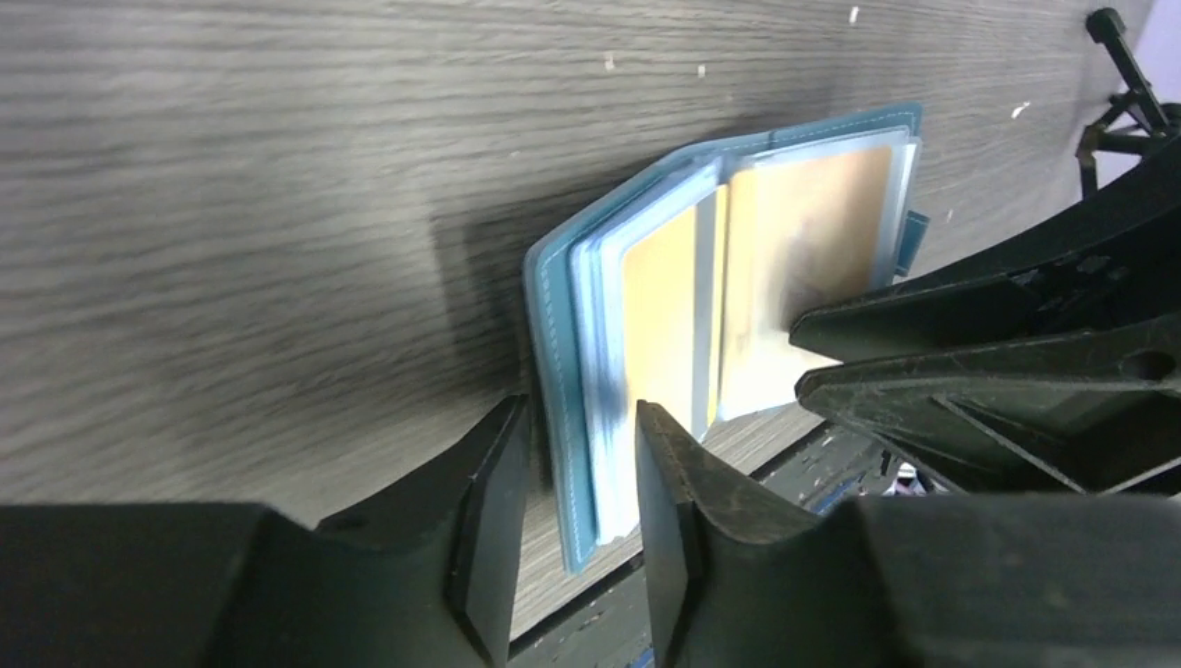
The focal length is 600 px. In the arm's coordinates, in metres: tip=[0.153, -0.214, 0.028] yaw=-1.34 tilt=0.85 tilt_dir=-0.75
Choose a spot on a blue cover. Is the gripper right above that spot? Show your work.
Blue cover: pixel (550, 348)
Where the gripper would land: (577, 410)
Gap right in the picture ≈ -0.010 m
Gap up in the picture ≈ 0.022 m
Picture right, in the arm's axes = (cos(yaw), sin(yaw)) = (cos(-1.34), sin(-1.34)) = (0.229, -0.973)
Picture up, in the arm's axes = (-sin(yaw), cos(yaw)) = (0.973, 0.229)
Move = gap right × picture right + gap up × picture up = -0.010 × (0.229, -0.973) + 0.022 × (0.973, 0.229) = (0.019, 0.015) m
Target = tip + move = (0.153, -0.214) + (0.019, 0.015) = (0.172, -0.199) m
Distance to move = √(0.019² + 0.015²) = 0.024 m
Lined up (within 0.02 m)? 0.024 ≥ 0.02, so no
